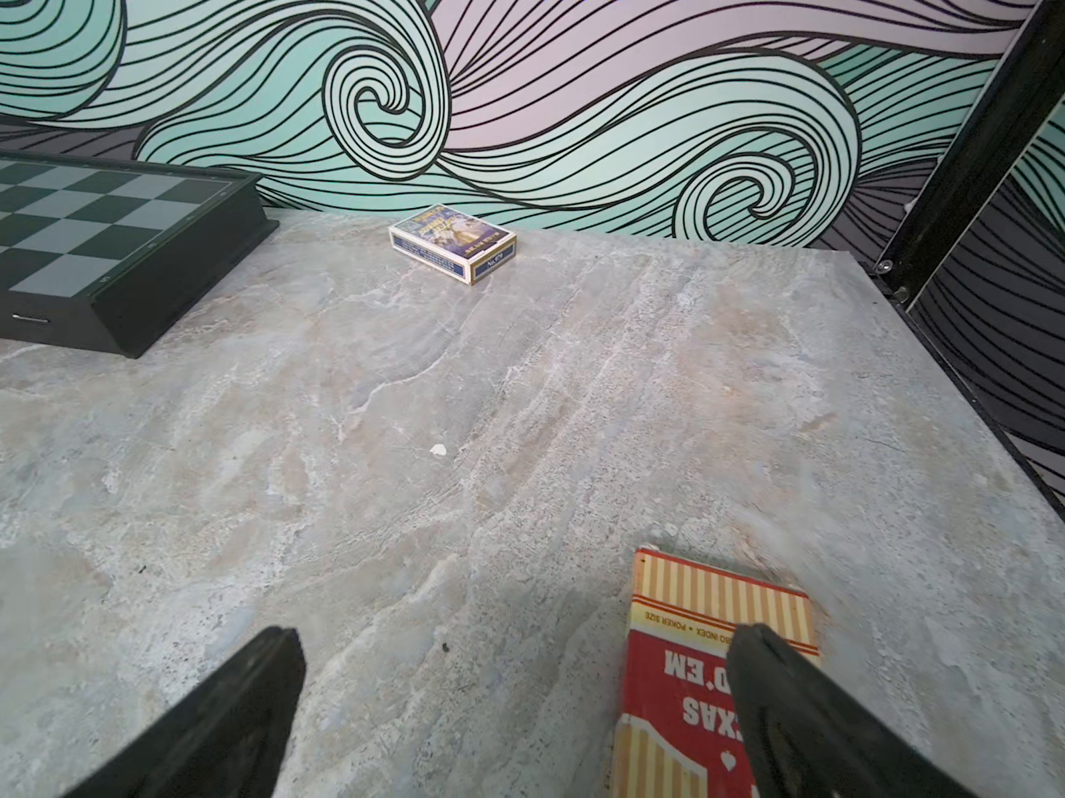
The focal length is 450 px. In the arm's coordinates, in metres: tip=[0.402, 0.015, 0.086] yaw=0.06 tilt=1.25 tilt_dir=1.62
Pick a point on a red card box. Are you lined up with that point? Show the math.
Red card box: pixel (677, 622)
Where the gripper would land if it went straight down: (501, 734)
Offset right in the image ≈ 0.063 m
Offset up in the image ≈ 0.028 m
Image right, in the arm's axes = (cos(yaw), sin(yaw)) = (cos(0.06), sin(0.06)) = (0.998, 0.060)
Image up, in the arm's axes = (-sin(yaw), cos(yaw)) = (-0.060, 0.998)
Move = offset right · image right + offset up · image up = 0.063 · (0.998, 0.060) + 0.028 · (-0.060, 0.998) = (0.061, 0.032) m
Target = tip + move = (0.402, 0.015) + (0.061, 0.032) = (0.463, 0.047) m
Distance to move = √(0.061² + 0.032²) = 0.069 m
Lined up (within 0.02 m)? 0.069 ≥ 0.02, so no
